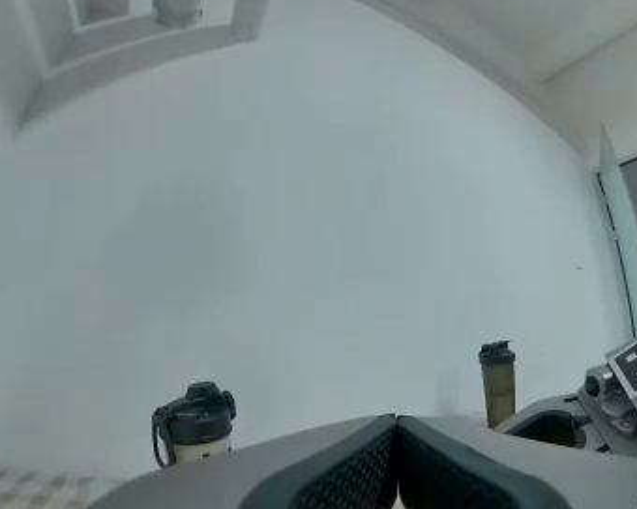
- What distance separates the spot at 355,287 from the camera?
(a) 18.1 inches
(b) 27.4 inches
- (b) 27.4 inches
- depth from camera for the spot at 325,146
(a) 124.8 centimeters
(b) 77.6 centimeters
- (b) 77.6 centimeters
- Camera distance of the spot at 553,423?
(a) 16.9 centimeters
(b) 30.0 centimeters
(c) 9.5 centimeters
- (a) 16.9 centimeters
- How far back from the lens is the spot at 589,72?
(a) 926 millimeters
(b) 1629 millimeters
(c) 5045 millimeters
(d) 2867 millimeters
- (b) 1629 millimeters
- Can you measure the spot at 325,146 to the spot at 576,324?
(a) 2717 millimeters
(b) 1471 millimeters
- (b) 1471 millimeters
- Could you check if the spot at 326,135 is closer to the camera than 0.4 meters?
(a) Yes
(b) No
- (b) No
